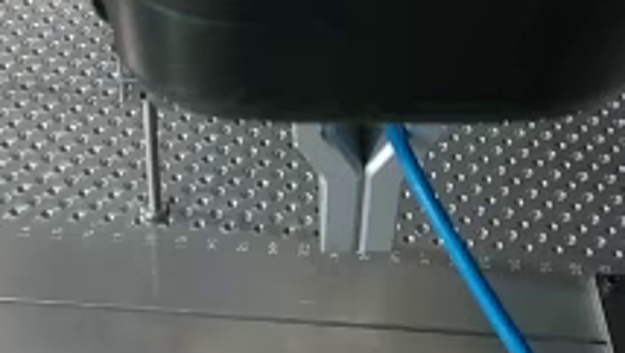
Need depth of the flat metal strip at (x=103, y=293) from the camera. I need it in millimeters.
541 mm.
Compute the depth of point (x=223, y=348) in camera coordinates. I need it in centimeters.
52.3 cm.
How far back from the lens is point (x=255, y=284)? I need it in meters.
0.557 m.
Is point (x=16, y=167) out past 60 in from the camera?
No.
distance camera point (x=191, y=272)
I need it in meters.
0.558 m.
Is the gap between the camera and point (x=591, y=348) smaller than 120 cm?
Yes.
